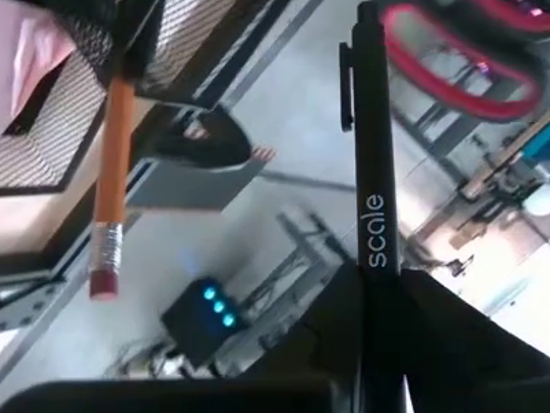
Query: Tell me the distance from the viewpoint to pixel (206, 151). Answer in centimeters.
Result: 34.8 centimeters.
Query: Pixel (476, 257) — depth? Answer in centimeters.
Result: 358.8 centimeters.
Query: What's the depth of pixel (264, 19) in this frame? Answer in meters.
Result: 0.283 meters.
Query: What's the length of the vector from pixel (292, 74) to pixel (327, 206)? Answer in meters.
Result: 1.799 meters.
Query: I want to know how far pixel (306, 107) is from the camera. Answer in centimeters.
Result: 228.5 centimeters.
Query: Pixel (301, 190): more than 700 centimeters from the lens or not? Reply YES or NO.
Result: NO.
